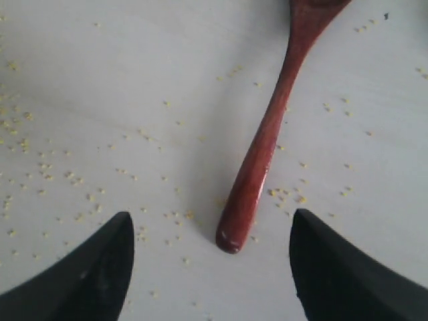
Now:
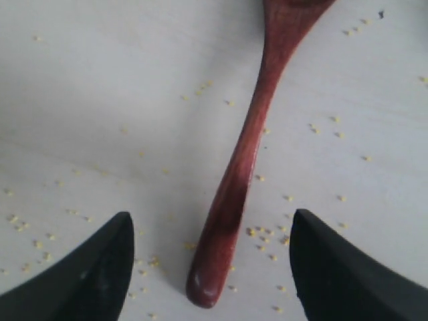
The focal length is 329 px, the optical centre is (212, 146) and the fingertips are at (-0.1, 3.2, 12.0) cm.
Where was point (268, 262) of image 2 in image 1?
[285, 218]
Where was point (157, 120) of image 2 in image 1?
[195, 96]
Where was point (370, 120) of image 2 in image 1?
[375, 102]
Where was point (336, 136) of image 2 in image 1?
[345, 114]
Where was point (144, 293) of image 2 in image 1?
[179, 241]
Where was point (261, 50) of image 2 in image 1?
[287, 41]
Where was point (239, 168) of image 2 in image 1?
[264, 140]
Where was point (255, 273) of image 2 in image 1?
[274, 227]
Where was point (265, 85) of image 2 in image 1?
[288, 70]
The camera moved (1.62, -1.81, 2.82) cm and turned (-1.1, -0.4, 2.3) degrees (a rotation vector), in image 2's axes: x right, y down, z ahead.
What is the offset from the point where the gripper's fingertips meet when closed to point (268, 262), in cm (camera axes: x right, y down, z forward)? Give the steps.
In image 1: (285, 218)
Lens distortion: small
Without the rotation = (285, 218) rotated by (1.1, 0.4, -2.3) degrees = (290, 208)
Shift in y = 208 - 262 = -54 px
Pixels from centre = 208 - 146 = 62 px
Depth = (focal length × move down - pixels from centre × move ahead) / shift = (329 × (-1.81) - 62 × 2.82) / (-54) = (-595.49 - 174.84) / (-54) = -770.33 / (-54) = 14.3 cm
Right of the camera = (x - centre x) × depth / focal length = (268 - 212) × 14.3 / 329 = 2.4 cm
Down from the camera = (y - centre y) × depth / focal length = (262 - 146) × 14.3 / 329 = 5.0 cm
From the fingertips = (right, down, depth) - fingertips = (2.4, 5.0, 14.3) - (-0.1, 3.2, 12.0) = (2.5, 1.8, 2.3) cm
Would the fingertips close on that exact spot? no
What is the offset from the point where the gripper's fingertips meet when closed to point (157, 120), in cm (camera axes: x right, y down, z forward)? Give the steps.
In image 1: (195, 96)
Lens distortion: small
Without the rotation = (195, 96) rotated by (1.1, 0.4, -2.3) degrees = (195, 90)
Shift in x = 195 - 157 = 38 px
Pixels from centre = 195 - 212 = -17 px
Depth = (focal length × move right - pixels from centre × move ahead) / shift = (329 × 1.62 - (-17) × 2.82) / 38 = (532.98 - (-47.94)) / 38 = 580.92 / 38 = 15.3 cm
Right of the camera = (x - centre x) × depth / focal length = (157 - 212) × 15.3 / 329 = -2.6 cm
Down from the camera = (y - centre y) × depth / focal length = (120 - 146) × 15.3 / 329 = -1.2 cm
From the fingertips = (right, down, depth) - fingertips = (-2.6, -1.2, 15.3) - (-0.1, 3.2, 12.0) = (-2.5, -4.4, 3.3) cm
Would the fingertips close on that exact spot? no
